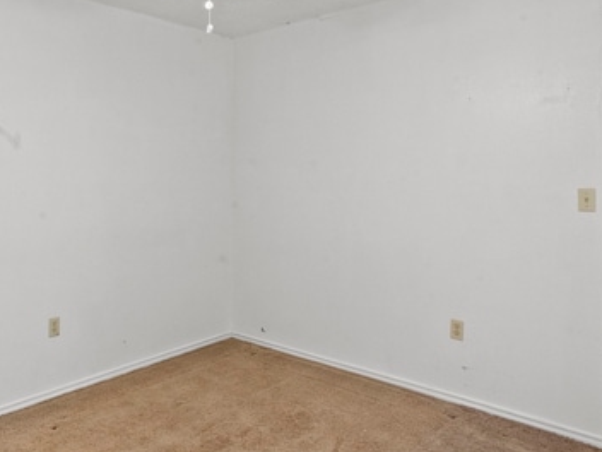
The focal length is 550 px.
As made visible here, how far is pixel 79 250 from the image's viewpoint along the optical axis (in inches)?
124

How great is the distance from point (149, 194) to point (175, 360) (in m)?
1.14

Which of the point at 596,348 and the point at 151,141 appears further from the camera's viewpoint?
the point at 151,141

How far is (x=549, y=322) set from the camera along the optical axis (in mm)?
3015

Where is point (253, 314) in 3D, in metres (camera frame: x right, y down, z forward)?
(-0.37, 0.66, 4.22)

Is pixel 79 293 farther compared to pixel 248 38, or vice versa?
pixel 248 38

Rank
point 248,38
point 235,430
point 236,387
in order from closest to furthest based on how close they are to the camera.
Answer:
point 235,430, point 236,387, point 248,38

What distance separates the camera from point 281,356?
3936mm

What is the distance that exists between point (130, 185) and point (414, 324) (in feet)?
6.35

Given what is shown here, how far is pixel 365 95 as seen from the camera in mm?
3520

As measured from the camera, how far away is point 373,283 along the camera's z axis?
11.8 feet

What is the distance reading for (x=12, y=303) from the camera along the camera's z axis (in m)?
2.82

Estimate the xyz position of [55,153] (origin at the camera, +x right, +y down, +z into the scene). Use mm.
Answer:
(-1403, -413, 2969)

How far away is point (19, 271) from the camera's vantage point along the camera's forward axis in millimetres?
2837

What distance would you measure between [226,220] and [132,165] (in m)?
1.00

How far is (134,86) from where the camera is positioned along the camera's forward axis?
135 inches

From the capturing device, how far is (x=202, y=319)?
161 inches

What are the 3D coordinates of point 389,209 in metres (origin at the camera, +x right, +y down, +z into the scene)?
(0.52, -0.11, 3.49)

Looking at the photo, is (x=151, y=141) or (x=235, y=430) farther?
(x=151, y=141)

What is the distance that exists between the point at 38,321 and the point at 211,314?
145cm

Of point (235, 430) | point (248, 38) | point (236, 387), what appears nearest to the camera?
point (235, 430)

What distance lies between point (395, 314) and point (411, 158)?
3.09 ft

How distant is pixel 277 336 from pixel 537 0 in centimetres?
263
